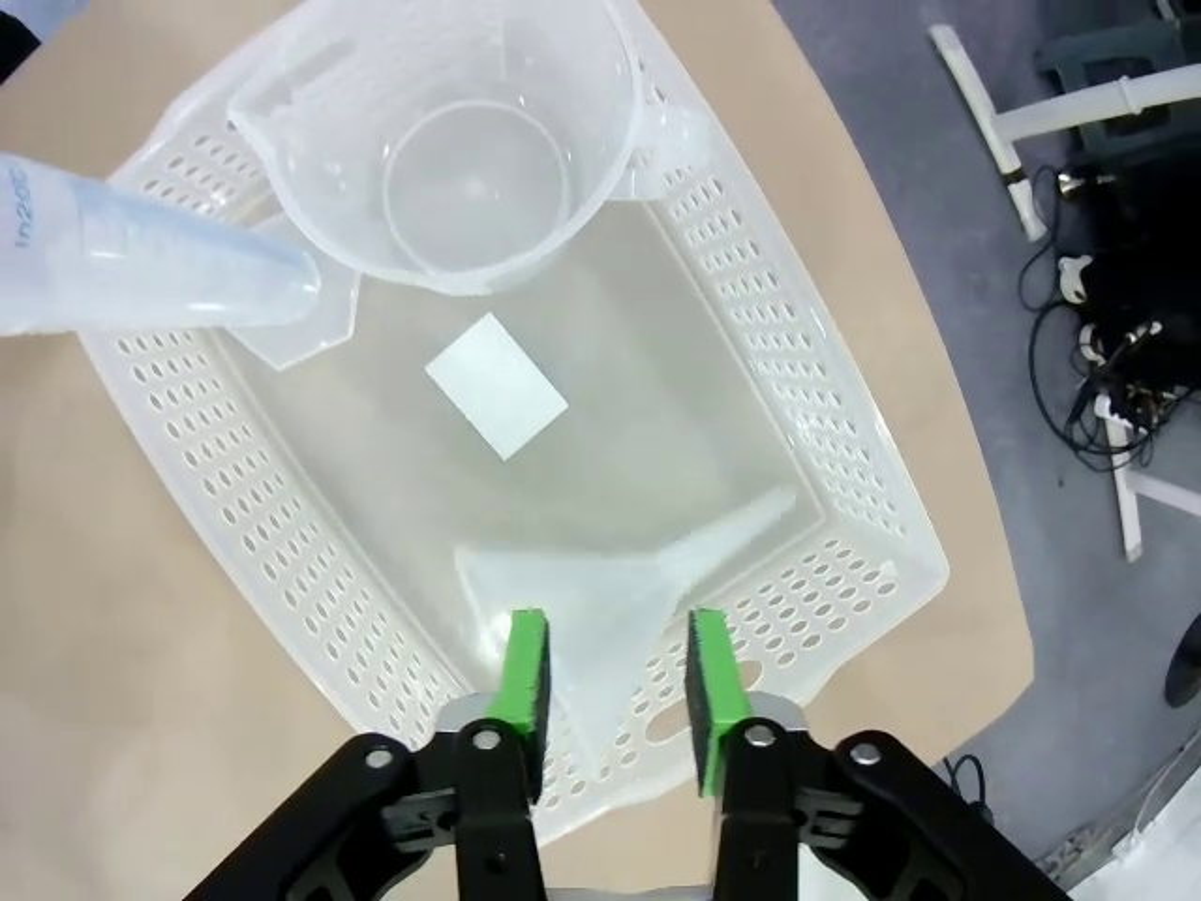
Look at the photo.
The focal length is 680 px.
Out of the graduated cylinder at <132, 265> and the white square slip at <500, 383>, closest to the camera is the graduated cylinder.
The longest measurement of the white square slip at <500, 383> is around 5 cm.
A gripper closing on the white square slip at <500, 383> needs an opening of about 3 cm.
